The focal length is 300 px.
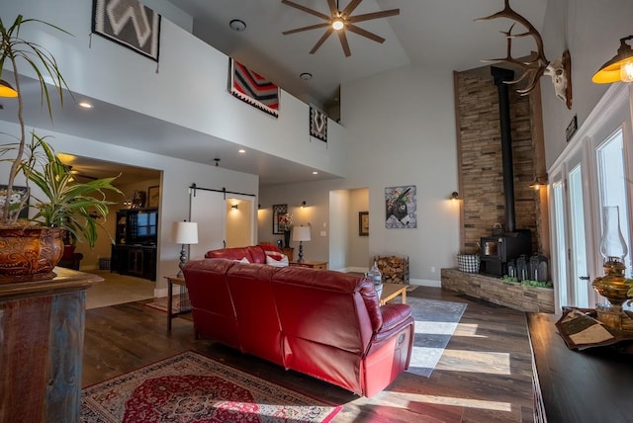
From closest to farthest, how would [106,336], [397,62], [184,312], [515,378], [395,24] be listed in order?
[515,378] < [106,336] < [184,312] < [395,24] < [397,62]

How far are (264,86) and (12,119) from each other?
10.8ft

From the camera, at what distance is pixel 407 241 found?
22.9 feet

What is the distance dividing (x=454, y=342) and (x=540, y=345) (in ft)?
7.50

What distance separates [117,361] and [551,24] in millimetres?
6219

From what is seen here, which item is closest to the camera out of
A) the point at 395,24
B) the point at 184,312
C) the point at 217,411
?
the point at 217,411

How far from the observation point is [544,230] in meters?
4.84

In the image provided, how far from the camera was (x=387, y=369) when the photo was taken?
88.4 inches

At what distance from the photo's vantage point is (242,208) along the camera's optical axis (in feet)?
24.9

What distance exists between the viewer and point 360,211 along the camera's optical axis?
8.77 metres

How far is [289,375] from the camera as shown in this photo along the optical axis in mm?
2506

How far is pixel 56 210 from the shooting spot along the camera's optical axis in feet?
3.74

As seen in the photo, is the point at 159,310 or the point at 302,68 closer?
the point at 159,310

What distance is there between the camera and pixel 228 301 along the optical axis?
8.88 ft

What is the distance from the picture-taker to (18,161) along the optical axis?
1082 mm

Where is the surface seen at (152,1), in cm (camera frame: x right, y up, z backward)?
(-265, 340, -487)

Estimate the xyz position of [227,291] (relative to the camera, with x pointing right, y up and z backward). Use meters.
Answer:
(-0.78, -0.70, -2.66)

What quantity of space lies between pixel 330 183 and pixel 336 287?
20.3ft

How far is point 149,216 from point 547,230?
322 inches

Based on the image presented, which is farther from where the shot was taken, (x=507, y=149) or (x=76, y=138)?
(x=507, y=149)

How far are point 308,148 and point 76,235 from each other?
5249 mm

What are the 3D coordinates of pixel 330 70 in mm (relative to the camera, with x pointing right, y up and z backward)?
(356, 3502, -7480)
